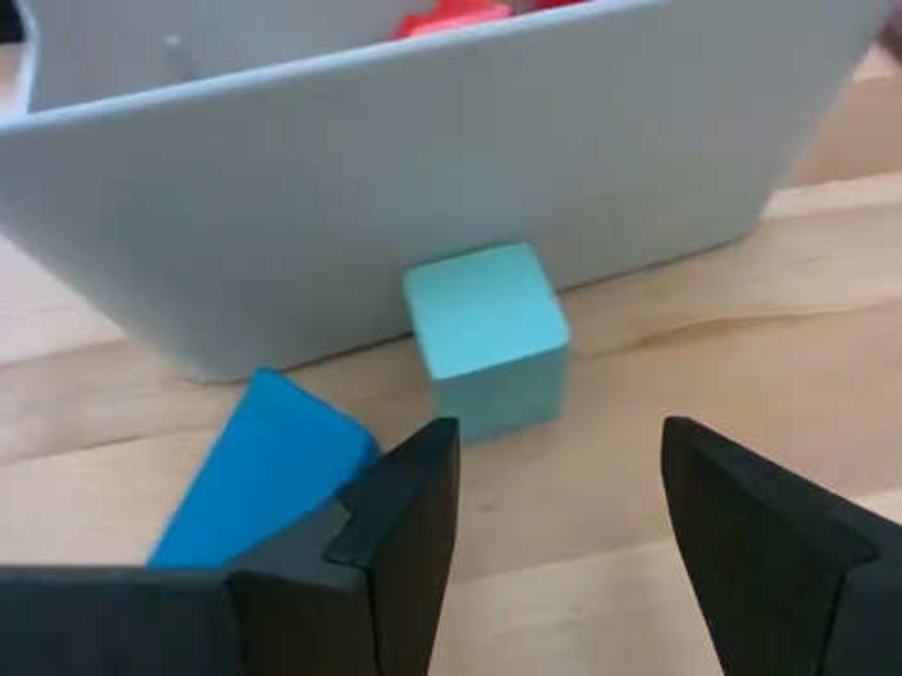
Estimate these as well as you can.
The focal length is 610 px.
[request] Which way, left or right, would the light cyan cube located at 487,338 travel in the picture if someone kicked it straight at the dark blue block located at 269,472?
[reply] left
[request] Measuring each object's horizontal distance from the right edge of the image, which is closer, the dark blue block located at 269,472 or the light cyan cube located at 487,338?
[reply] the light cyan cube
